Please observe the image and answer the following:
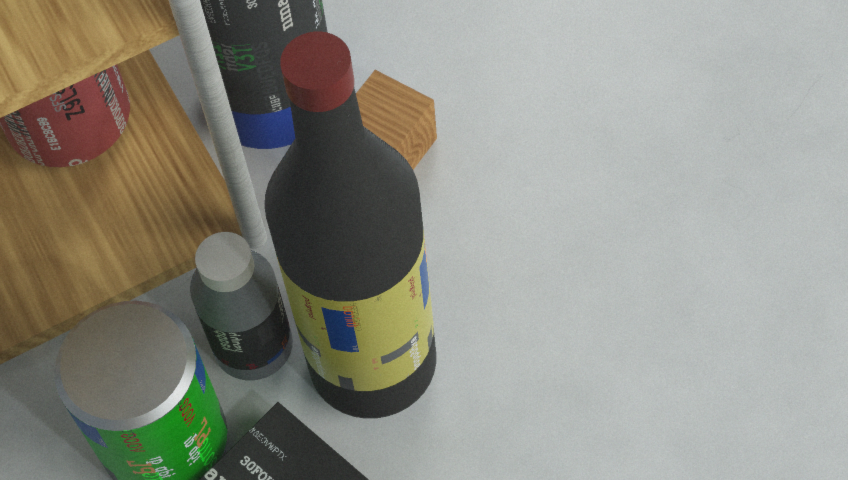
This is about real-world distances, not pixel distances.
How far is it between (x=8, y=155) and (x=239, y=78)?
171 millimetres

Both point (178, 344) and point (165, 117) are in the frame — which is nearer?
point (178, 344)

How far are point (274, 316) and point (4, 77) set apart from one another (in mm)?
208

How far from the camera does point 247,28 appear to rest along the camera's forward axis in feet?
2.91

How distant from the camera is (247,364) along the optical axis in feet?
2.95

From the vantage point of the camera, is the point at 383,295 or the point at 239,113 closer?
the point at 383,295

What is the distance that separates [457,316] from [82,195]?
24.8 centimetres

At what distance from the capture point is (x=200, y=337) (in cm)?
93.3

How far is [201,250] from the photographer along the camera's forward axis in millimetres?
836

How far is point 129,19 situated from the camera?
0.77m

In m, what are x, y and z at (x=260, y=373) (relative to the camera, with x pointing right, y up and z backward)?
(-0.096, -0.078, -0.912)

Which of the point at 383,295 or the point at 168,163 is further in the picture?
the point at 168,163

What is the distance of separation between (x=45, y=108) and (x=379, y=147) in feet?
0.92

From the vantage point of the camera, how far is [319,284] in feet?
2.49

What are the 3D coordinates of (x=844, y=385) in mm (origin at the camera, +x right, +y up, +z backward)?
(242, -84, -897)

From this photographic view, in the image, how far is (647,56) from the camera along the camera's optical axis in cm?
101.7

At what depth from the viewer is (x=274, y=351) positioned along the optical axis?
0.90 meters
